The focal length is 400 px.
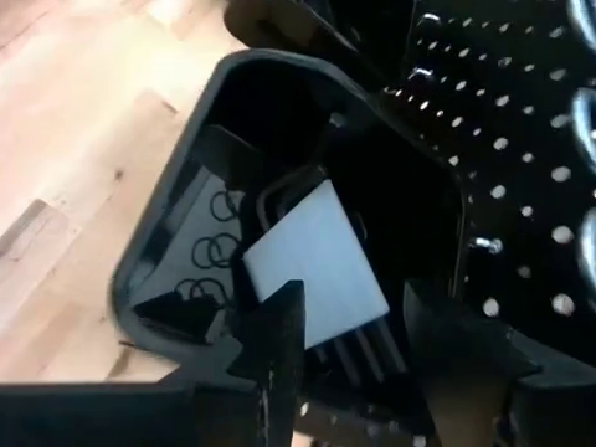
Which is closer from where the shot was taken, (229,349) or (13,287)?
(229,349)

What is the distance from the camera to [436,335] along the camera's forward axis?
0.081 meters

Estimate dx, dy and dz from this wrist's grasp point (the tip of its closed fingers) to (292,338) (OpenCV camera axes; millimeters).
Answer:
(-16, 6, -22)

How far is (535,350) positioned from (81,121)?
0.415 m

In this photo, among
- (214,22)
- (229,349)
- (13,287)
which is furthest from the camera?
(214,22)

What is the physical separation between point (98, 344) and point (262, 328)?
1.096 feet

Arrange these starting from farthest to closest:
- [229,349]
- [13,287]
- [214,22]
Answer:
[214,22] > [13,287] > [229,349]

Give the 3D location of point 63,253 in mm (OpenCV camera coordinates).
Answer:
(-202, 26, 352)

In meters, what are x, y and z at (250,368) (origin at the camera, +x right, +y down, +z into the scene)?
(-0.007, 0.022, 0.060)

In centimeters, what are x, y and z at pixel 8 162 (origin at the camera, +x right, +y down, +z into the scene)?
(-24.3, -5.1, 34.3)

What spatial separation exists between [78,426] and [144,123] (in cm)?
41.8

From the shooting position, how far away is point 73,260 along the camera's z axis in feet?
1.164

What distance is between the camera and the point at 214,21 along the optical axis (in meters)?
0.483

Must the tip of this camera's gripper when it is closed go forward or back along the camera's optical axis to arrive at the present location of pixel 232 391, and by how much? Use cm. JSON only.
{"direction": "back", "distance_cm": 6.0}

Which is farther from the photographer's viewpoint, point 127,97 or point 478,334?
point 127,97

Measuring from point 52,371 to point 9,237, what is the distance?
0.115 metres

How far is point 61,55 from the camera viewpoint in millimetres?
383

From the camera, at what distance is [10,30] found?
365 mm

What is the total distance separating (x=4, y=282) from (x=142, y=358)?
0.414ft

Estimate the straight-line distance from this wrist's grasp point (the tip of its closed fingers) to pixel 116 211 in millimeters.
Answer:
331

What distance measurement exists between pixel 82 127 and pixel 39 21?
0.343ft

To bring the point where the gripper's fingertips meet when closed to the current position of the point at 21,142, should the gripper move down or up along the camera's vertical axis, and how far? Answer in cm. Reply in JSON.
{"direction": "up", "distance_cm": 8.9}

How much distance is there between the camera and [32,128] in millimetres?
358

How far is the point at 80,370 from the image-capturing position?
34.0 cm

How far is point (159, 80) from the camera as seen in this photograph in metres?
0.431

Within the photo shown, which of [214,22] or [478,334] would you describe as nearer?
[478,334]

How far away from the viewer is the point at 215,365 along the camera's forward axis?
2.37 inches
